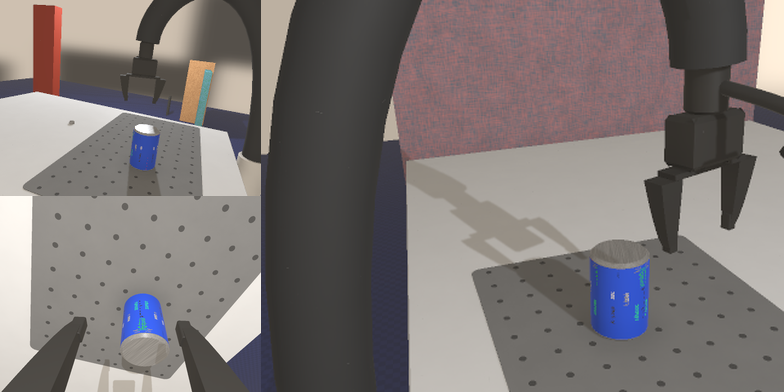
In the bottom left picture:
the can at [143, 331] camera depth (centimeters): 23
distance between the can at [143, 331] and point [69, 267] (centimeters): 17
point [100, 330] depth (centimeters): 37
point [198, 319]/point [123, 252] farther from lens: point [198, 319]
